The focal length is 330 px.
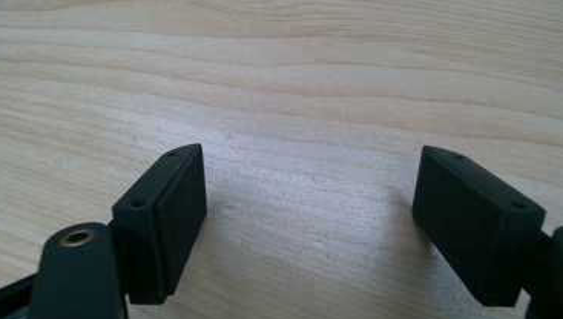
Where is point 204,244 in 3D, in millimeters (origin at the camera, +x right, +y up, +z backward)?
(-24, -26, -104)

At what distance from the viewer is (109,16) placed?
0.480ft

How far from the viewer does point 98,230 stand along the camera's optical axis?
0.06 m

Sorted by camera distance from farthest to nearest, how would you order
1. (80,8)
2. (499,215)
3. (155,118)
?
(80,8)
(155,118)
(499,215)

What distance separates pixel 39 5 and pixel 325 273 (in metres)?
0.17

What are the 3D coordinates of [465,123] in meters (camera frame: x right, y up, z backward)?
(0.069, 0.014, -0.125)

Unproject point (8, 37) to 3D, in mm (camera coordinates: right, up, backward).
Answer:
(-116, 52, -140)

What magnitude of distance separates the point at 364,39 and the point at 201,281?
11.5 centimetres

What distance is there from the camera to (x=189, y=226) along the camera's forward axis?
8.0 cm

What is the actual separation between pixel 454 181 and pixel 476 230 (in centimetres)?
1.2

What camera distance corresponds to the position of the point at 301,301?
0.317 ft

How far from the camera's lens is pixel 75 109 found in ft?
0.41

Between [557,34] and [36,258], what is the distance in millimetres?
219

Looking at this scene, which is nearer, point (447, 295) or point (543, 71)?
point (447, 295)

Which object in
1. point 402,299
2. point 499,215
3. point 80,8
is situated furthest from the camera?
point 80,8

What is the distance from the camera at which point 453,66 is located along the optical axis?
0.449ft

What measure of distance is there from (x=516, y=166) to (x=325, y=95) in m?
0.07

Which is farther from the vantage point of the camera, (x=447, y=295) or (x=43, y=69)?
(x=43, y=69)

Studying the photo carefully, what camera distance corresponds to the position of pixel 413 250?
0.339ft

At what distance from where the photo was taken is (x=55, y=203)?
0.11 meters

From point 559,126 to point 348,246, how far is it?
9.5 centimetres

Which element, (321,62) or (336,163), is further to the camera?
(321,62)

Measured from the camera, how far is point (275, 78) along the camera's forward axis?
0.434 feet
